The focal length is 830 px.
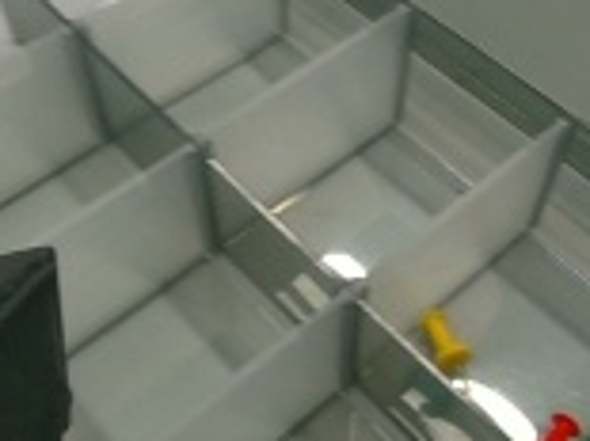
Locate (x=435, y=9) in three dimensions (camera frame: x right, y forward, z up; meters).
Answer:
(0.044, 0.256, 0.065)

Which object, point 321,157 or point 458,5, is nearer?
point 321,157

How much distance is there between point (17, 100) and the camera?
200 mm

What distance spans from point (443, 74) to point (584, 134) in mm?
45

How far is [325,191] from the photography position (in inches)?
8.52

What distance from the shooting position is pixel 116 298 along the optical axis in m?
0.19

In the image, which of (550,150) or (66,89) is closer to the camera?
(550,150)

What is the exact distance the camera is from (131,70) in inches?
8.63

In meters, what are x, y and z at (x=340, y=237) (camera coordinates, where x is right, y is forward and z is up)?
(0.012, 0.209, -0.004)

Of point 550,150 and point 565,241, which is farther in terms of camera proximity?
point 565,241

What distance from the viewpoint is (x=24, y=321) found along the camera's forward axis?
0.275 ft

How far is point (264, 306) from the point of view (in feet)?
0.64

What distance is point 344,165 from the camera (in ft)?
0.73

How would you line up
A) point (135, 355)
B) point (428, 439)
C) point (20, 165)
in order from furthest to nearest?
1. point (20, 165)
2. point (135, 355)
3. point (428, 439)

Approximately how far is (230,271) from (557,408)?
0.271ft

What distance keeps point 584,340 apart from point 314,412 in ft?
0.21

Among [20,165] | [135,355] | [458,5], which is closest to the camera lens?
[135,355]

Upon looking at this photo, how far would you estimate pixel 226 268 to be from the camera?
8.00 inches

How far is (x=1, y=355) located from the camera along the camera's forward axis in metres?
0.08

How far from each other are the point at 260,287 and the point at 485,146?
7.1cm

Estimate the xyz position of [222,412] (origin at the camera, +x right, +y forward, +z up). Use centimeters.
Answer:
(-1.3, 14.5, -3.4)

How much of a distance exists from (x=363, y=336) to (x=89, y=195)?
0.307 ft
